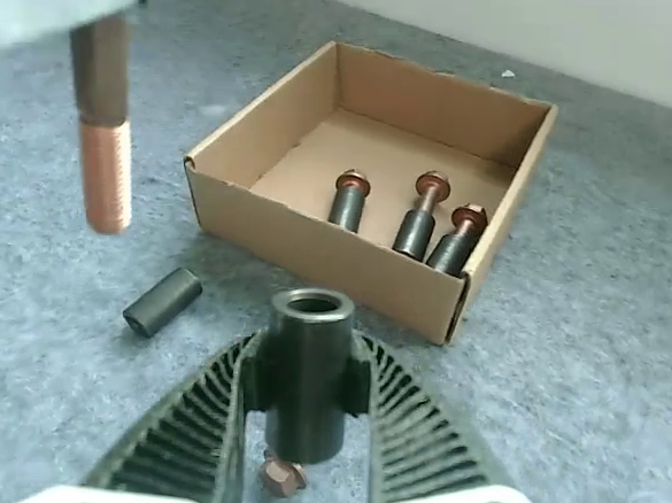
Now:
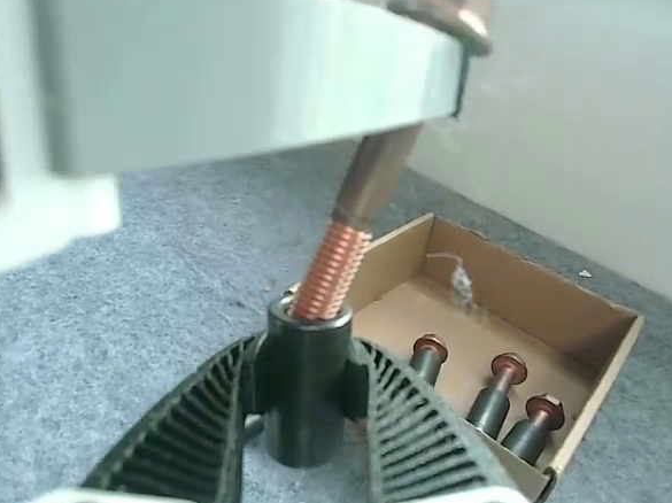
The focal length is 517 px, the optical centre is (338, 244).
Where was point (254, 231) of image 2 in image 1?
[154, 100]
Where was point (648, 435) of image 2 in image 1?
[570, 220]
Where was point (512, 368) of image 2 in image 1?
[435, 185]
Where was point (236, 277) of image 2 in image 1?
[145, 155]
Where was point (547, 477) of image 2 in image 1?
[462, 280]
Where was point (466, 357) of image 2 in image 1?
[390, 185]
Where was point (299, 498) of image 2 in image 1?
hidden
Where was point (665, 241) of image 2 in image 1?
[584, 22]
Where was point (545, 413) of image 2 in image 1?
[469, 222]
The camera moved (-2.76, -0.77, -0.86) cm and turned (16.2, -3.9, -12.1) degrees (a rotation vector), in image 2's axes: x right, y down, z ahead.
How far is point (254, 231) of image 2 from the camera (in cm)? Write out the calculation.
In image 1: (154, 100)
Lens distortion: small
With the camera's turn undone = (154, 100) rotated by (-16.2, 3.9, 12.1) degrees = (217, 221)
Shift in x = 217 - 254 = -37 px
Pixels from centre = 217 - 338 = -121 px
Depth = (focal length × move right - pixels from centre × move ahead) / shift = (517 × (-2.76) - (-121) × (-0.86)) / (-37) = (-1426.92 - 104.06) / (-37) = -1530.98 / (-37) = 41.4 cm
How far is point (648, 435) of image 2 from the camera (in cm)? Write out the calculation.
In image 1: (570, 220)
Lens distortion: small
With the camera's turn undone = (570, 220) rotated by (-16.2, 3.9, 12.1) degrees = (608, 427)
Shift in x = 608 - 648 = -40 px
Pixels from centre = 608 - 338 = 270 px
Depth = (focal length × move right - pixels from centre × move ahead) / shift = (517 × (-2.76) - 270 × (-0.86)) / (-40) = (-1426.92 - (-232.2)) / (-40) = -1194.72 / (-40) = 29.9 cm
